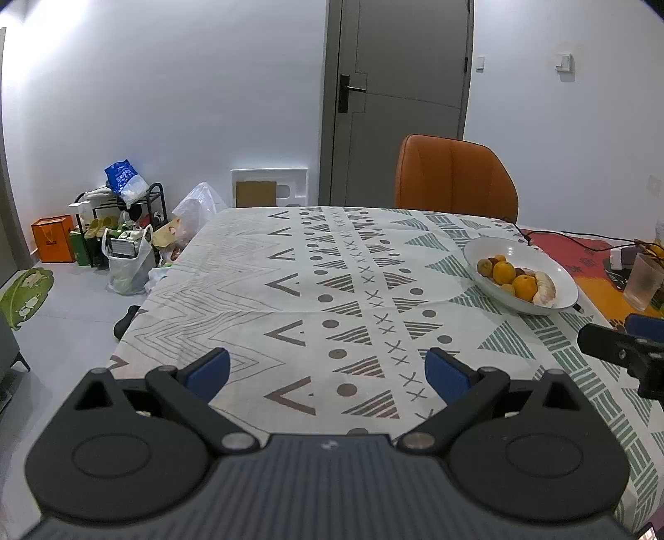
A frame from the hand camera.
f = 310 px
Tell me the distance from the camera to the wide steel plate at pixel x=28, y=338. This photo doesn't show any wide steel plate.
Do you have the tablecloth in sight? yes
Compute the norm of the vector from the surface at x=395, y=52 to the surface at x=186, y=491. ~1.945 m
